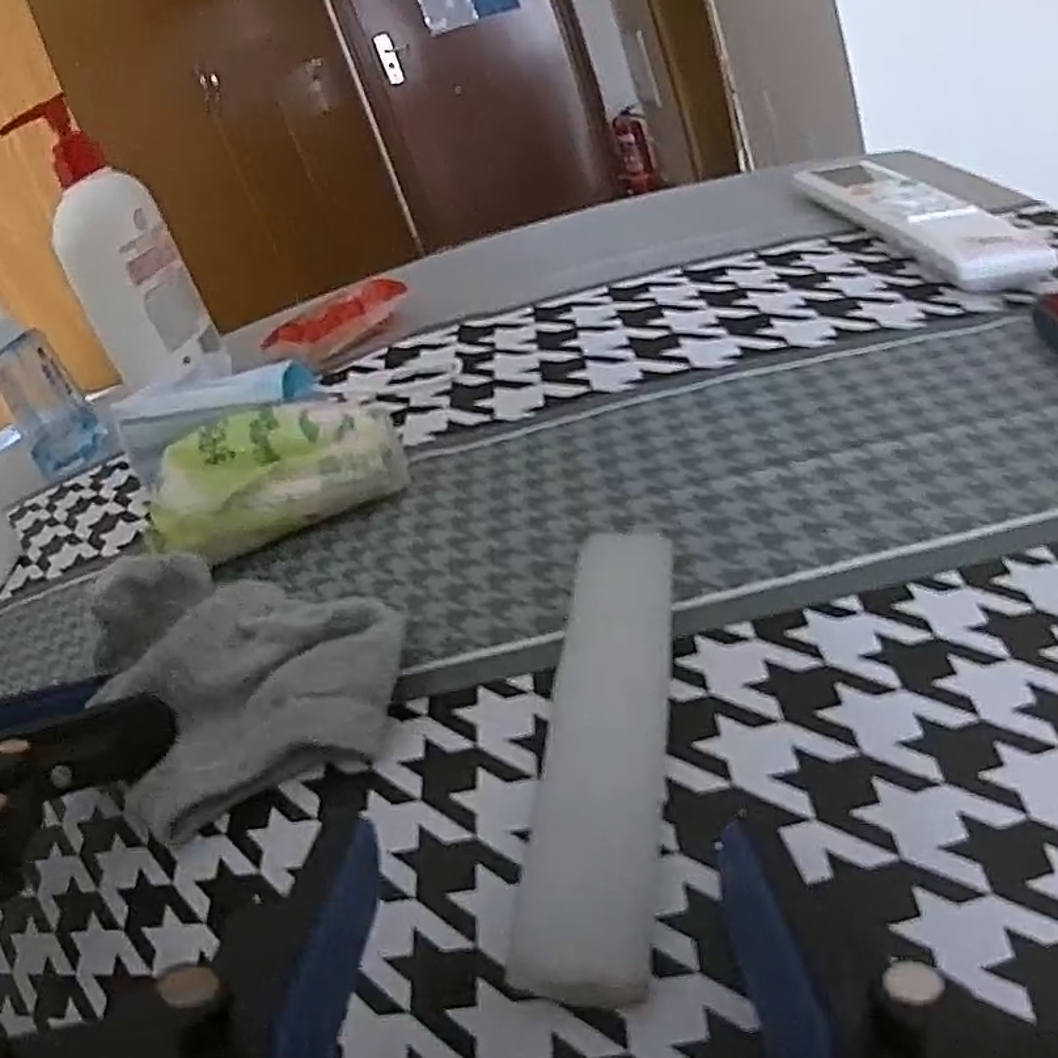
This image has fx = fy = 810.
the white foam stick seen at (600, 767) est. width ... 1 in
